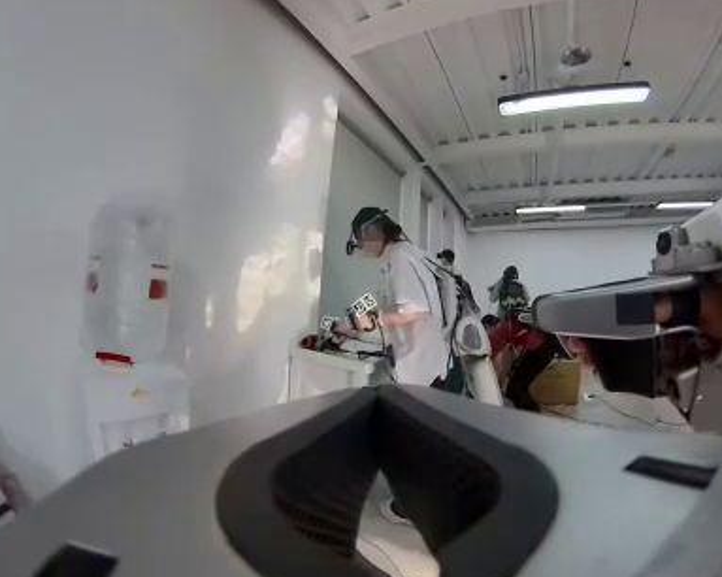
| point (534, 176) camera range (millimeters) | 3531 |
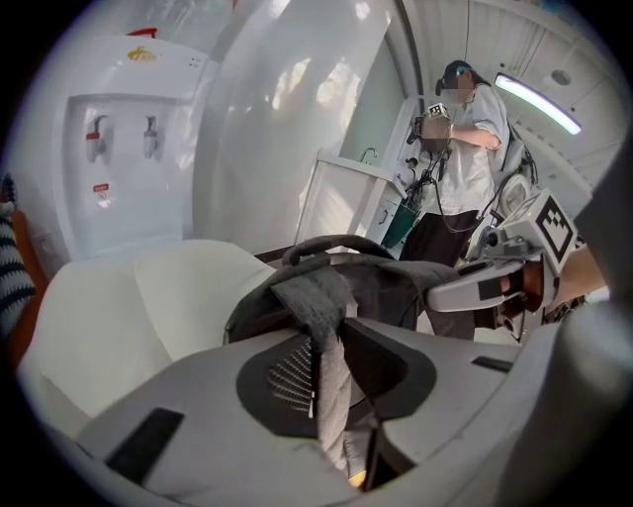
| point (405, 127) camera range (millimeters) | 1978 |
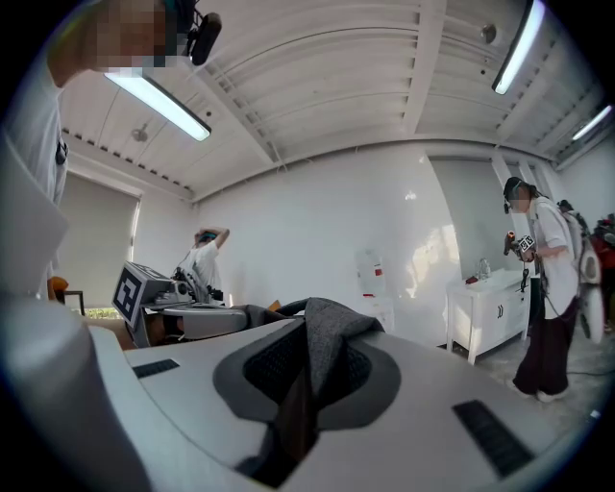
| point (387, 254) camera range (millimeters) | 1465 |
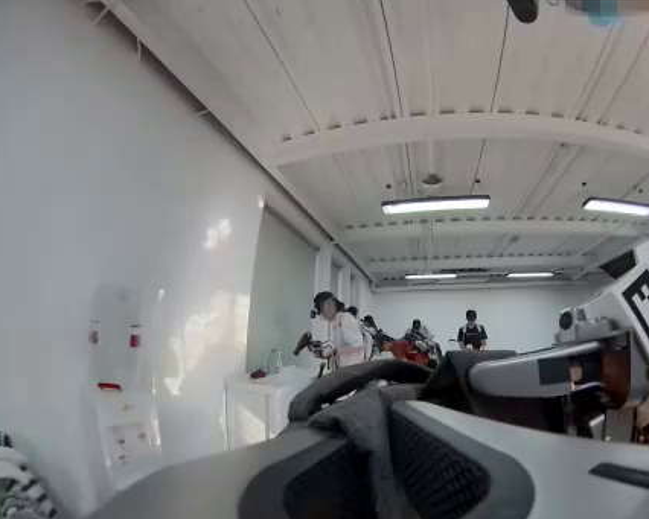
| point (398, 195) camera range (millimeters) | 2789 |
